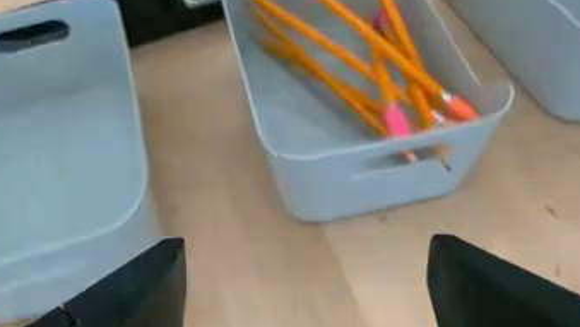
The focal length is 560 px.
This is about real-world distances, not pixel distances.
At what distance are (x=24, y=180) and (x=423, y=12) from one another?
0.988 ft

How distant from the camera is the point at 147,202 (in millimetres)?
291

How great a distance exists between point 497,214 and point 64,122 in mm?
311

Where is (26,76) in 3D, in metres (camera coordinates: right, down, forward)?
(-0.197, -0.065, 0.400)

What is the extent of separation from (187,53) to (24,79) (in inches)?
5.01

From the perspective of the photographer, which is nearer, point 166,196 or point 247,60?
point 166,196

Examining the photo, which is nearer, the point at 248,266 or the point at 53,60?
the point at 248,266

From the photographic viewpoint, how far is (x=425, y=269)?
33.0cm

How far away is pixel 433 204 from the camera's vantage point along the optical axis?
355 millimetres

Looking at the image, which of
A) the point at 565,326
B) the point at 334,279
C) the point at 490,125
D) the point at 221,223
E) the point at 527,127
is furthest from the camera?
the point at 527,127

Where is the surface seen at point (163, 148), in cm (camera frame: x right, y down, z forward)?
(-9.2, -1.1, 39.5)

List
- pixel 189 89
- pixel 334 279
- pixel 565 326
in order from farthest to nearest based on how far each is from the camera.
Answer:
pixel 189 89, pixel 334 279, pixel 565 326

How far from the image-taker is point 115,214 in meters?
0.360

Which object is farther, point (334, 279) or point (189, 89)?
point (189, 89)

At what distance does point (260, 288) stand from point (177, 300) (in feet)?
0.790

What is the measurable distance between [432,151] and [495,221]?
7.5 cm

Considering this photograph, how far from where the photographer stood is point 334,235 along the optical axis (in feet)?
1.136

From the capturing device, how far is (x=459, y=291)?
0.308 ft

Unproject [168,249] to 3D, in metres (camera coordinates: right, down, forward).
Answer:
(-0.022, 0.015, 0.097)

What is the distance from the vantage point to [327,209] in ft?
1.100

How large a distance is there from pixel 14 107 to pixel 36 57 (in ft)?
0.158

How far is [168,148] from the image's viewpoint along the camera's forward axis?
1.296 feet

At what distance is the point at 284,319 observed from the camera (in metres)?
0.317
